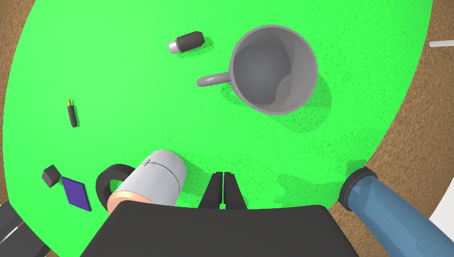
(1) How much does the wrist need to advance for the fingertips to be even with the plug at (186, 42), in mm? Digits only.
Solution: 87
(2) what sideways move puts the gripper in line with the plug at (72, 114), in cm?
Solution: 25.7 to the left
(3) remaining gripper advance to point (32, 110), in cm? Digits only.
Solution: 10.3
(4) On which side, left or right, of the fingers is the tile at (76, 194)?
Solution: left
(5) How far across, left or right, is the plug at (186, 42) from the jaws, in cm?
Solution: 4.6 to the left
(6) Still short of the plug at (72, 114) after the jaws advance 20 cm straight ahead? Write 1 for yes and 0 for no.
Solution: 0
